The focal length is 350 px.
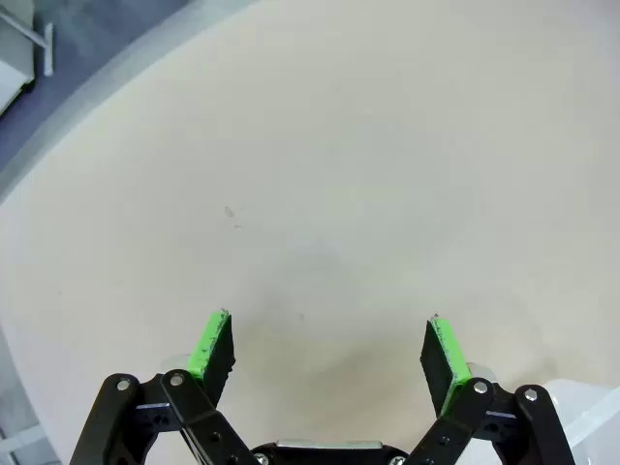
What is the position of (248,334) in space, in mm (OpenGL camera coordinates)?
(-44, -69, -243)

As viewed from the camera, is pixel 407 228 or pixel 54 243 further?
pixel 54 243

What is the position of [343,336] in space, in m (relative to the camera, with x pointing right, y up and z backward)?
(0.023, -0.068, -0.234)

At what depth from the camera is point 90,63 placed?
3.929 ft

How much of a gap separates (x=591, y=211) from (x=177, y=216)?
0.328 m

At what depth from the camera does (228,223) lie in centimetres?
25.3

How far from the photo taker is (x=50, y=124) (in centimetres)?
120.8

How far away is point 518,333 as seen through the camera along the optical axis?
215 mm

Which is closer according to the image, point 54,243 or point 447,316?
point 447,316

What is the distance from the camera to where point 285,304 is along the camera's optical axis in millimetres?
241

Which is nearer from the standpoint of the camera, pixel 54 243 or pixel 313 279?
pixel 313 279

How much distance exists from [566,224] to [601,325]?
0.090 meters

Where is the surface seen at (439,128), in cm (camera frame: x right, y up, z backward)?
(9.5, 8.0, -23.8)

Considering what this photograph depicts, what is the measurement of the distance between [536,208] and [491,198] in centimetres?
3.8

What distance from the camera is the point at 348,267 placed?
9.36 inches

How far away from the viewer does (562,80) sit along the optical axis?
0.226 metres

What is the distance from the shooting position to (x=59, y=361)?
10.49 inches

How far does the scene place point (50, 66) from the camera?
123.4cm

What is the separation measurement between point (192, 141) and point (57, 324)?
0.717 ft

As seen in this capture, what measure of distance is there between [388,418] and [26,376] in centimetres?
37.1

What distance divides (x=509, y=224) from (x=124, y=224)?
30.1 cm
